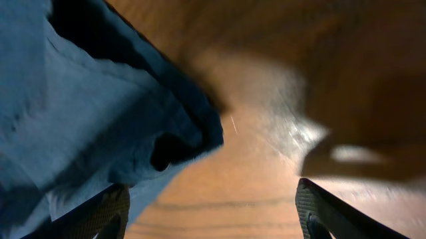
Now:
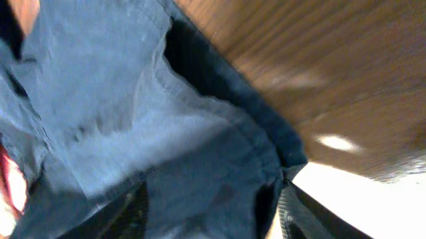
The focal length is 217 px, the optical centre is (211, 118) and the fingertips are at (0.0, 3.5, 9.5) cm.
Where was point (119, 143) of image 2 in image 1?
[49, 124]
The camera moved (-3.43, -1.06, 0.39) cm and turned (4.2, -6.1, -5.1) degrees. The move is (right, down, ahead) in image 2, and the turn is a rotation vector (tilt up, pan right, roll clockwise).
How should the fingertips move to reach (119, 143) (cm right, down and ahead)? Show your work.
Match in image 1: (49, 124)
Lens distortion: small
Without the rotation = (49, 124) rotated by (-4.2, 6.1, 5.1) degrees = (82, 126)
Disparity in x = 82 - 119 = -37 px
Pixels from centre = 82 - 211 = -129 px
Depth = (focal length × move right - pixels from centre × move ahead) / disparity = (217 × (-3.43) - (-129) × 0.39) / (-37) = (-744.31 - (-50.31)) / (-37) = -694 / (-37) = 18.8 cm
Right of the camera = (x - centre x) × depth / focal length = (119 - 211) × 18.8 / 217 = -8.0 cm
Down from the camera = (y - centre y) × depth / focal length = (143 - 118) × 18.8 / 217 = 2.2 cm
From the fingertips = (right, down, depth) - fingertips = (-8.0, 2.2, 18.8) - (0.0, 3.5, 9.5) = (-8.0, -1.3, 9.3) cm
Would the fingertips close on that exact spot? no
